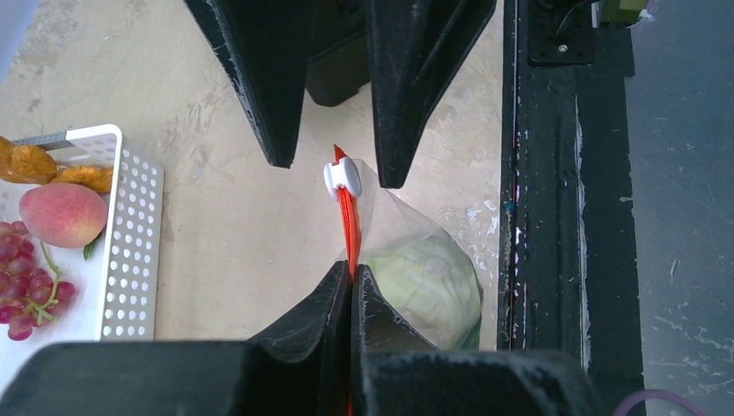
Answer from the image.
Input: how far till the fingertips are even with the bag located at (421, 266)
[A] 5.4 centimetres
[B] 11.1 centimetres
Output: A
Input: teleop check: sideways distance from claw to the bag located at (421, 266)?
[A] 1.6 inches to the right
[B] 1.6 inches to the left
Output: A
